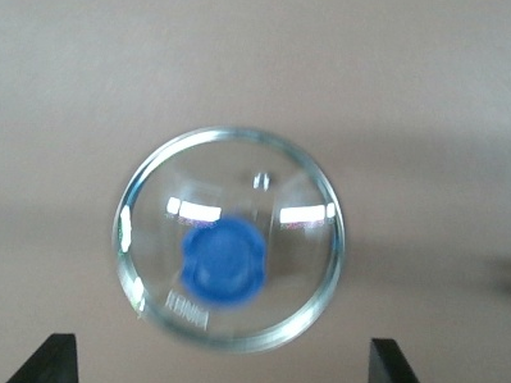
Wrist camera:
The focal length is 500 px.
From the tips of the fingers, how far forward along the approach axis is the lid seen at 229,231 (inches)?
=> Approximately 6.3 inches.
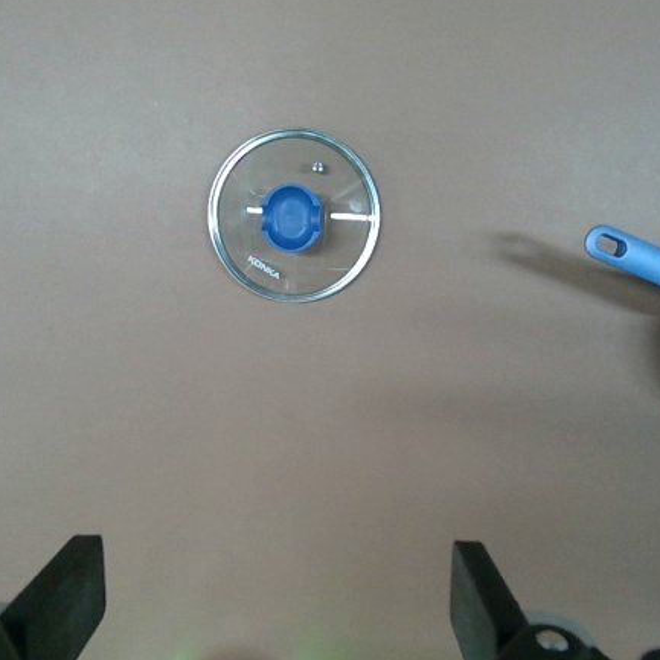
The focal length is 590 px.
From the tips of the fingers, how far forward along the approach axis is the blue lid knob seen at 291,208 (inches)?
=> Approximately 15.5 inches.
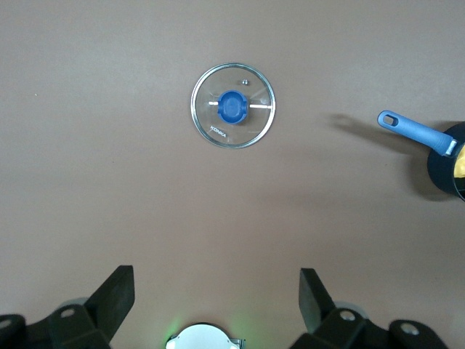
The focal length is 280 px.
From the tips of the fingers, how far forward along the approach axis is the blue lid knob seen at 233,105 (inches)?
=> Approximately 14.8 inches.
